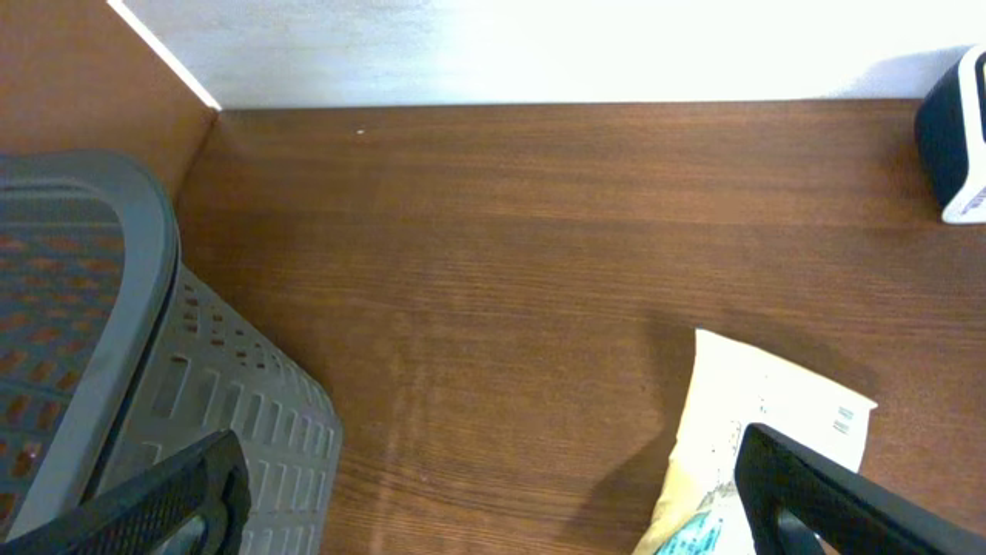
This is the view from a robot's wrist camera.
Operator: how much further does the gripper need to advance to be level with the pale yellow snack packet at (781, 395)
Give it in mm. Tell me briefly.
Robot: About 204 millimeters.
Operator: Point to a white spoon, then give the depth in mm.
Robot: This image doesn't seem to have a white spoon in it.
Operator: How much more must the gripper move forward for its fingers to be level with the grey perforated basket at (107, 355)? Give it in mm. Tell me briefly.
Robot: Still 72 millimeters.
